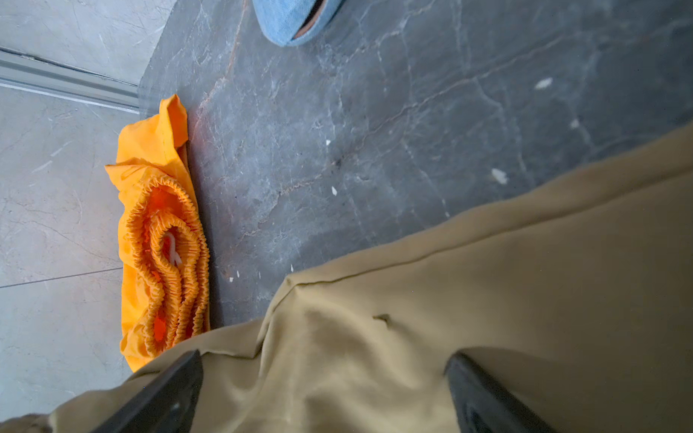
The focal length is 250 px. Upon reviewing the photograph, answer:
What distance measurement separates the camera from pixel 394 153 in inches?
4.38

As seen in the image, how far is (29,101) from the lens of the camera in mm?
342

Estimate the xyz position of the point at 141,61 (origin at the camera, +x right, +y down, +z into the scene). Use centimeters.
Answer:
(-31.4, -22.2, 36.5)

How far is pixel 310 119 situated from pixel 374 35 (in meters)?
0.05

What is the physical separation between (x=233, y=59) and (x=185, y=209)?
0.13 m

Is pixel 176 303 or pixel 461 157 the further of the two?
pixel 176 303

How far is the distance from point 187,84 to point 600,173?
0.31 meters

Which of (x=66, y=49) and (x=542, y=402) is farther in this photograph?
(x=66, y=49)

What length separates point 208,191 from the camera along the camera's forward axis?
23.0 cm

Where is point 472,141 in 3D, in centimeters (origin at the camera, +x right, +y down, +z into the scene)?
(4.3, -2.4, 9.3)

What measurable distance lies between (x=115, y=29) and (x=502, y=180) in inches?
18.17

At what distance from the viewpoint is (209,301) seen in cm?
24.3

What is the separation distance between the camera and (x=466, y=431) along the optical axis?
0.09m

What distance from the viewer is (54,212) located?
0.35m

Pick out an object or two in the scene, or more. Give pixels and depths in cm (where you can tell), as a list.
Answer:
- khaki cloth [489,307]
- orange shorts [164,244]: 21.7 cm

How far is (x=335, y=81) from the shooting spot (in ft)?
0.42

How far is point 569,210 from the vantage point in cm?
7.5

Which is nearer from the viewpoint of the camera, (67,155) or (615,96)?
(615,96)
